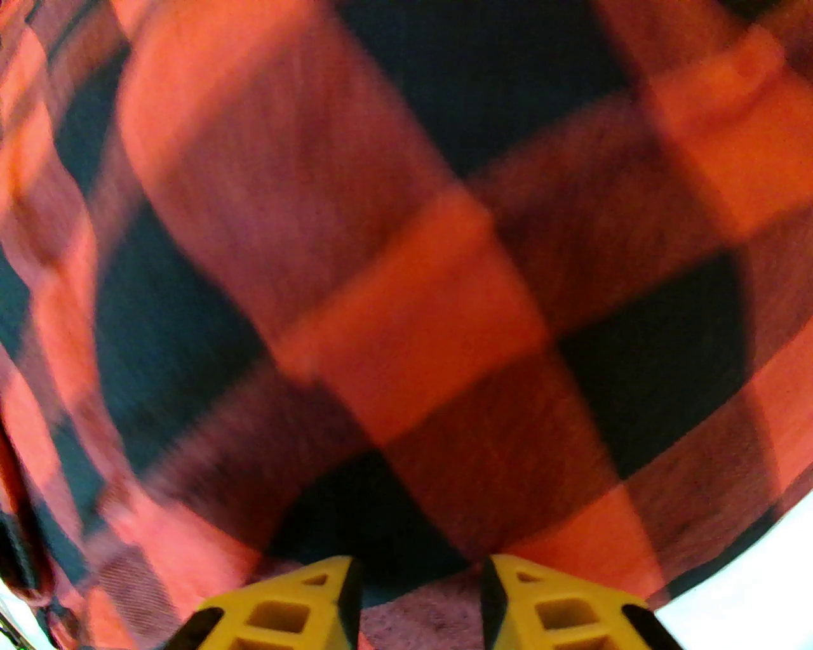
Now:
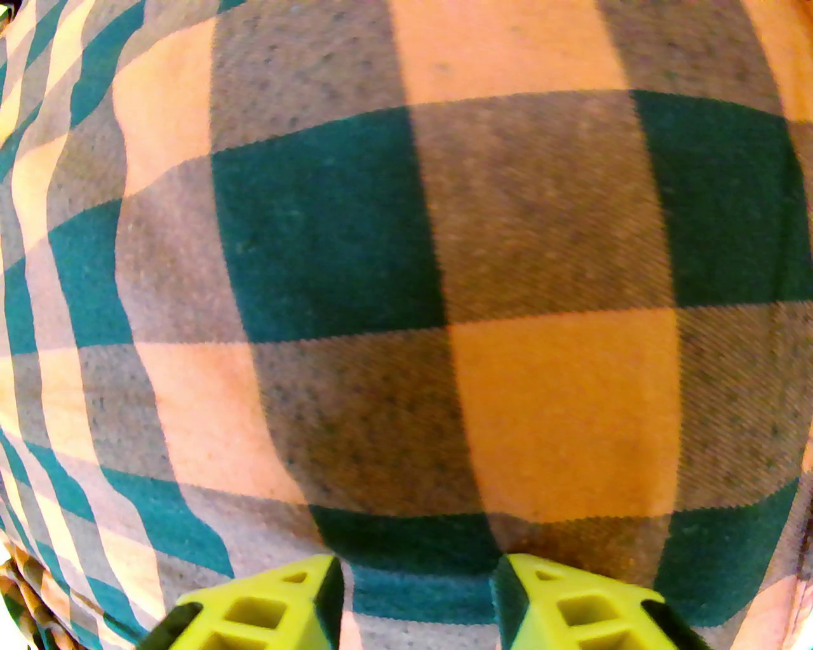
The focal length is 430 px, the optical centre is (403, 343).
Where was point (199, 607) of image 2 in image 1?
on the gripper
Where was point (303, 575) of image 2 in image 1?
on the gripper
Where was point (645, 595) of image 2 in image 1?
on the gripper
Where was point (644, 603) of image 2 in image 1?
on the gripper
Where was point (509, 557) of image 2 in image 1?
on the gripper
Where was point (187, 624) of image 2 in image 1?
on the gripper
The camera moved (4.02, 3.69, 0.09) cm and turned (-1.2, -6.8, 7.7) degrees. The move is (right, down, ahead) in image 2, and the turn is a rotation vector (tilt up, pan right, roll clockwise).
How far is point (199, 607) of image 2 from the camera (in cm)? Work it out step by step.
In image 1: it moves with the camera, so can't triangulate
Depth by eye: about 5.8 cm
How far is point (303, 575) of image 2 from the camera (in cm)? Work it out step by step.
In image 1: it moves with the camera, so can't triangulate
Depth by eye: about 7.5 cm
